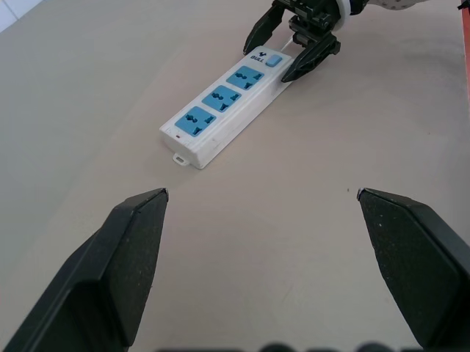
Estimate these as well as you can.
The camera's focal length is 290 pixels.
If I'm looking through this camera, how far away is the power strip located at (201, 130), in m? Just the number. 0.301
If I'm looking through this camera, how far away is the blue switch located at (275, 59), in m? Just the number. 0.344
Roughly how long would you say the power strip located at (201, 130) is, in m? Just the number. 0.180
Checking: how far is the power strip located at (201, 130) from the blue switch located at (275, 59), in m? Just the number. 0.131
